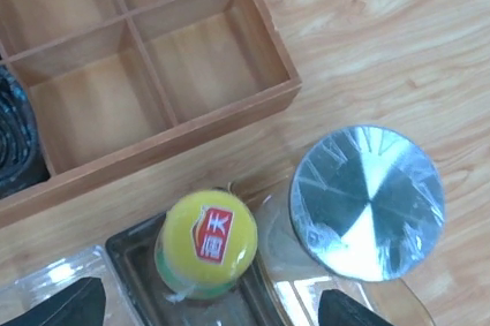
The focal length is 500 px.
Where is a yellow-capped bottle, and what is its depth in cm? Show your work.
Location: (208, 236)
Endpoints: (155, 246), (255, 243)
Span in pixels = sqrt((255 - 155)^2 + (246 - 243)^2) = 100 px
Real span: about 3.5 cm
Distance = focal length * real span / span in pixels = 500 * 3.5 / 100 = 17.5 cm
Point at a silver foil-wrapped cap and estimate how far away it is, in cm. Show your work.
Location: (367, 190)
Endpoints: (312, 148), (422, 258)
Span in pixels = sqrt((422 - 312)^2 + (258 - 148)^2) = 156 px
Real span: about 6.6 cm
Distance = focal length * real span / span in pixels = 500 * 6.6 / 156 = 21.2 cm
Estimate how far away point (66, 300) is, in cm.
12.3
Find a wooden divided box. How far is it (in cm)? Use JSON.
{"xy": [143, 52], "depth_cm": 32.8}
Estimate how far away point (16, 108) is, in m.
0.310
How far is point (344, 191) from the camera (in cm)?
21.3
